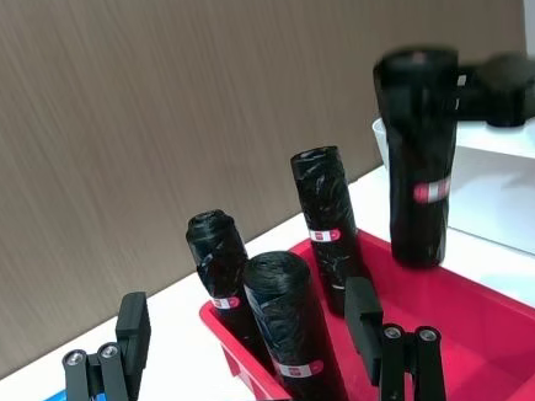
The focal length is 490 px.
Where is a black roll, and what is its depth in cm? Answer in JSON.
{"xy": [278, 281], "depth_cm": 29.0}
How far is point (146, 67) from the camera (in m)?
0.545
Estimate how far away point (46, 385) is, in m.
0.498
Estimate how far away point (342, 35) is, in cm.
65.5
